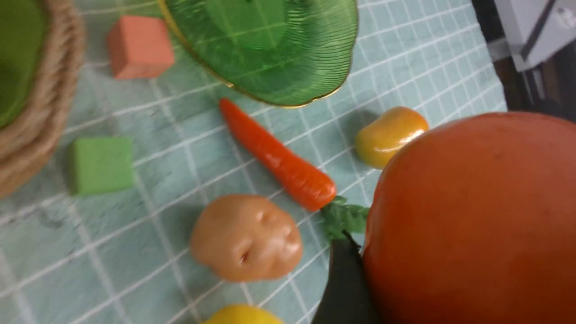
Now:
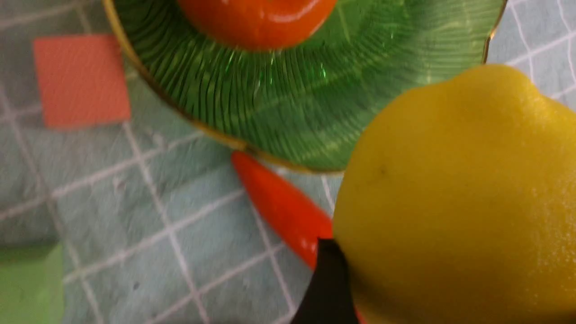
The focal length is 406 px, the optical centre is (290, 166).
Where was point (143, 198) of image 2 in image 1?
[166, 124]
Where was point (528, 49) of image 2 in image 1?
[369, 64]
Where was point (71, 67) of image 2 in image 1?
[142, 31]
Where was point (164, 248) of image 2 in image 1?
[181, 156]
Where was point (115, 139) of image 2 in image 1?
[146, 88]
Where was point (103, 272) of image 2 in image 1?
[146, 166]
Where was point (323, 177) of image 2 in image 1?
[267, 124]
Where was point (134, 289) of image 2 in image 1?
[167, 175]
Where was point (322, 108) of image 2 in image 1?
[265, 79]
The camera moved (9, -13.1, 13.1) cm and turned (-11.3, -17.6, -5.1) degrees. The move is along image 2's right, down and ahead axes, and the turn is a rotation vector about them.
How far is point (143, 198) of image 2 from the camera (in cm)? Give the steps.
Same point in image 1: (166, 124)
Lens distortion: small
With the camera's turn undone = (166, 124) rotated by (11.3, 17.6, 5.1) degrees = (300, 38)
Parallax in y = 38 - 198 = -160 px
Pixels from centre = 38 - 166 = -128 px
Depth = (focal length * move down - pixels from centre * move ahead) / parallax = (406 * (-13.1) - (-128) * 13.1) / (-160) = (-5318.6 - (-1676.8)) / (-160) = -3641.8 / (-160) = 22.8 cm
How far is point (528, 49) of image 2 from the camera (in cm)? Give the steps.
Same point in image 1: (369, 64)
Lens distortion: small
With the camera's turn undone = (369, 64) rotated by (11.3, 17.6, 5.1) degrees = (540, -32)
Parallax in y = -32 - 49 = -81 px
Pixels from centre = -32 - 166 = -198 px
Depth = (focal length * move down - pixels from centre * move ahead) / parallax = (406 * (-13.1) - (-198) * 13.1) / (-81) = (-5318.6 - (-2593.8)) / (-81) = -2724.8 / (-81) = 33.6 cm
